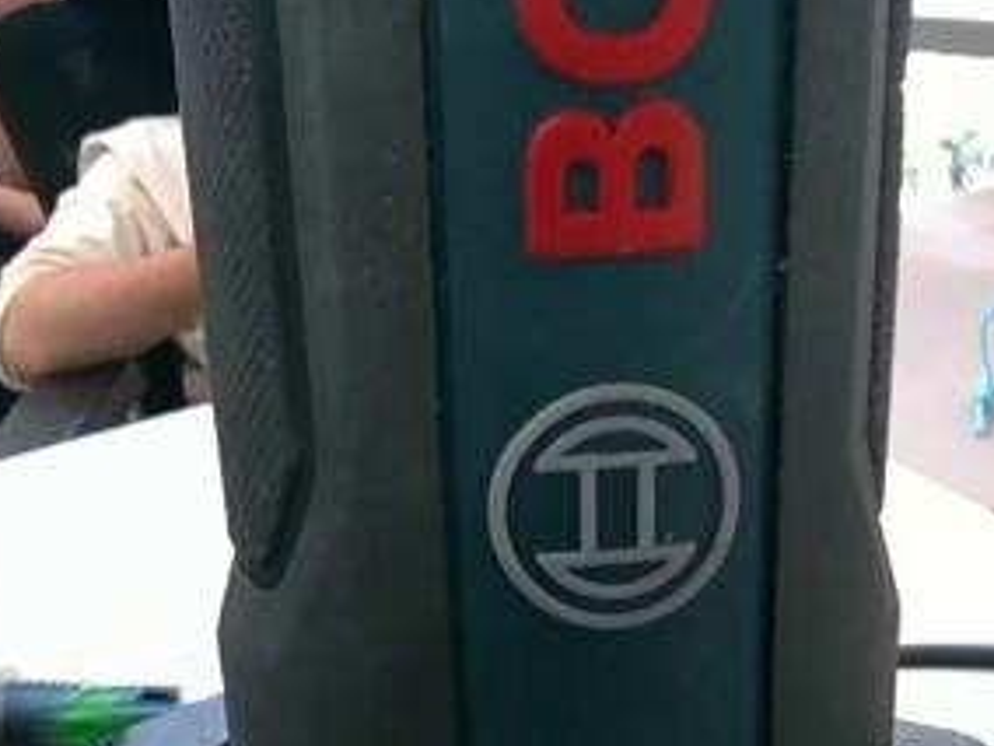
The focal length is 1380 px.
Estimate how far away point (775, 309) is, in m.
0.061
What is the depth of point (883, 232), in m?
0.064
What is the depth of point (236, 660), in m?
0.073
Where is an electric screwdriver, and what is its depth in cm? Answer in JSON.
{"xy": [544, 19], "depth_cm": 5.7}
